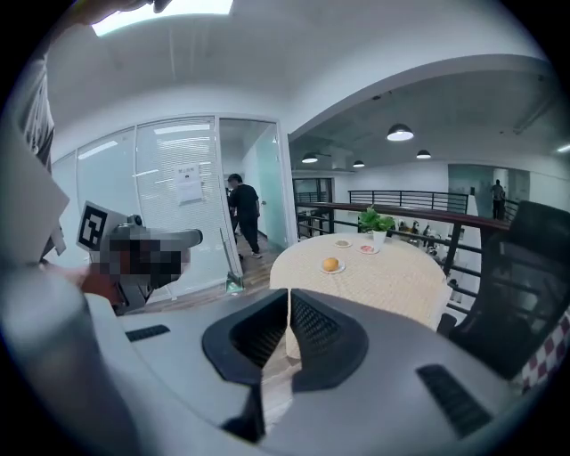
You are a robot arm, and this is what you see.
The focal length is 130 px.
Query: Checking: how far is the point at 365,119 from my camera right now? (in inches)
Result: 125.1 inches, roughly.
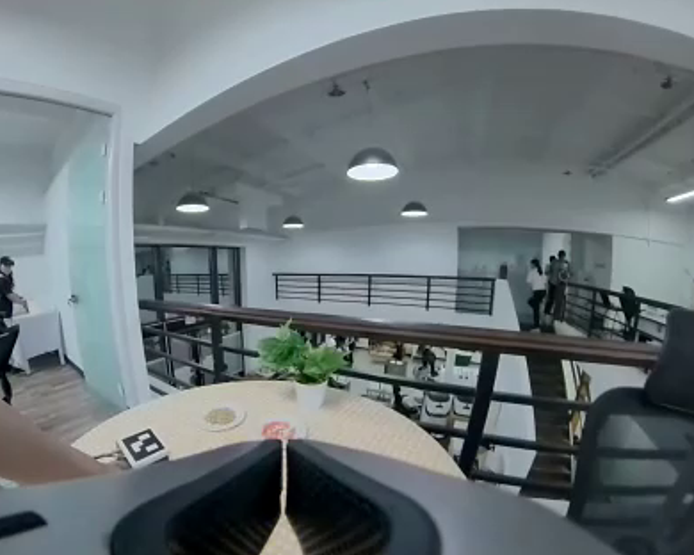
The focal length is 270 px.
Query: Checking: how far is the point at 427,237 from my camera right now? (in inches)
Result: 257.5 inches, roughly.
